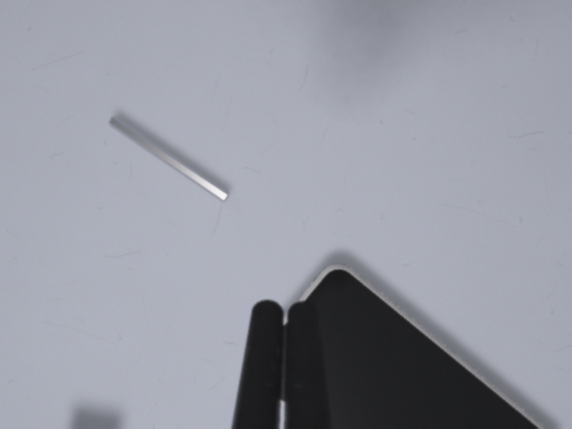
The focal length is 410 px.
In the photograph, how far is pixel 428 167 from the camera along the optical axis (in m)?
0.20

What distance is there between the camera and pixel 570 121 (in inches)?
7.94

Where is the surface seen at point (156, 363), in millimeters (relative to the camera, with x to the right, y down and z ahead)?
(-65, 76, 208)

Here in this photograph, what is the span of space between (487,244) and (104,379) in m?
0.20

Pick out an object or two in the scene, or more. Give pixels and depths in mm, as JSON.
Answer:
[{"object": "phone", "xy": [396, 365], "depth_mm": 198}]

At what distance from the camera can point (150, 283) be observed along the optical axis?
0.21 m

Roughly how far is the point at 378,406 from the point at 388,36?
180 mm

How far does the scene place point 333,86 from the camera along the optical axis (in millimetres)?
202

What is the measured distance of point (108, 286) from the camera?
0.679ft

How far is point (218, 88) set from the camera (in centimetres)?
20.3

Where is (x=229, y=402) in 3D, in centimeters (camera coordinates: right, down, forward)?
(-2.9, 9.5, 20.8)

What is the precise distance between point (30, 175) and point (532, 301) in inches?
10.18

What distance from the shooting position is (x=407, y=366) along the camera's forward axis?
198 millimetres

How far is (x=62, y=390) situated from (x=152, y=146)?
0.13m

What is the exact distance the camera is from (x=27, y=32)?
0.20 metres
